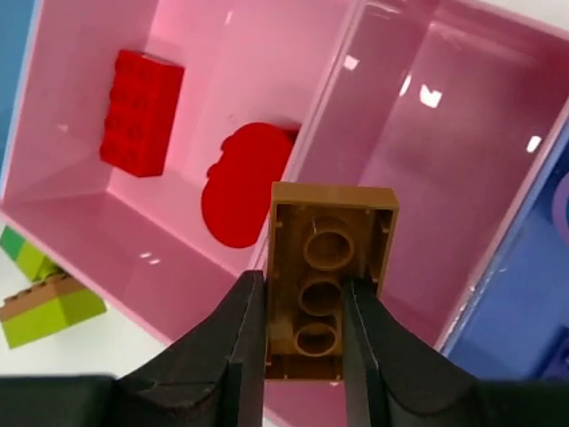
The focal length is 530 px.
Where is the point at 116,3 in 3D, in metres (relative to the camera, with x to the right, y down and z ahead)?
(-0.086, -0.108, 0.273)

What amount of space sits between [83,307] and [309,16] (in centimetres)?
22.5

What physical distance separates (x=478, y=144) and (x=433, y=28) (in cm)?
5.4

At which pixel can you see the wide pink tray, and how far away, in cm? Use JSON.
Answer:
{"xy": [238, 44], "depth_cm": 27.2}

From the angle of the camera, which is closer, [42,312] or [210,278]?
[210,278]

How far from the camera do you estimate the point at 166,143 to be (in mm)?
301

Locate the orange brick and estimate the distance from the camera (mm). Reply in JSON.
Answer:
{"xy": [327, 242], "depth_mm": 134}

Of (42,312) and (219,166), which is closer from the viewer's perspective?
(219,166)

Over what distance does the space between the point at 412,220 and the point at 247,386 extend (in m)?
0.162

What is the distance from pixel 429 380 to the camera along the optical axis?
7.3 centimetres

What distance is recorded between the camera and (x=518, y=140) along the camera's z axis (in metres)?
0.212

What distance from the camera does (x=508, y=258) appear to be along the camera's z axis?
0.219 meters

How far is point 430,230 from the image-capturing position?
235 millimetres

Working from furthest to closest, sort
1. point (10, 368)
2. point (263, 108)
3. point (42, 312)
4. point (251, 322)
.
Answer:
1. point (10, 368)
2. point (42, 312)
3. point (263, 108)
4. point (251, 322)

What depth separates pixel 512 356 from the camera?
8.82 inches

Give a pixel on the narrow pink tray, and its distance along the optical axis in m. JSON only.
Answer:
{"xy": [464, 124], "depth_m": 0.222}

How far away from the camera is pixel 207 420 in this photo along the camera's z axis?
0.061 meters

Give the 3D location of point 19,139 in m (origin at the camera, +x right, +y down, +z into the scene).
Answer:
(-0.131, -0.037, 0.265)

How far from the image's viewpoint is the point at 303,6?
9.88 inches

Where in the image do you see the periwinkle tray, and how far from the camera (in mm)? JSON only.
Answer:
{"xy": [526, 284], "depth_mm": 217}
